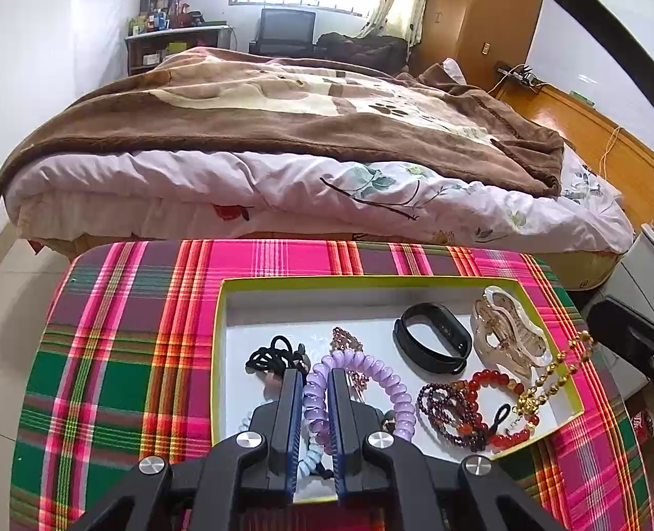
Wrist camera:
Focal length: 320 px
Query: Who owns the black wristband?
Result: I can't tell from the photo who owns it.
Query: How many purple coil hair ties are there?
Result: There is one purple coil hair tie.
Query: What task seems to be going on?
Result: The gripper seems to be picking up accessories from a tray or box.
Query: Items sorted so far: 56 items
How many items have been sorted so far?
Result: So far, 56 items have been sorted.
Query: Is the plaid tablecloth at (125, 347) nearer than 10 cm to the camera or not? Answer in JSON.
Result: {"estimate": false}
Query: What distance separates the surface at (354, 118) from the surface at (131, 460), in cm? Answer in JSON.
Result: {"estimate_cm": 84.7}
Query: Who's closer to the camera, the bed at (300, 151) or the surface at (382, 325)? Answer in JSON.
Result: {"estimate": "surface at (382, 325)"}
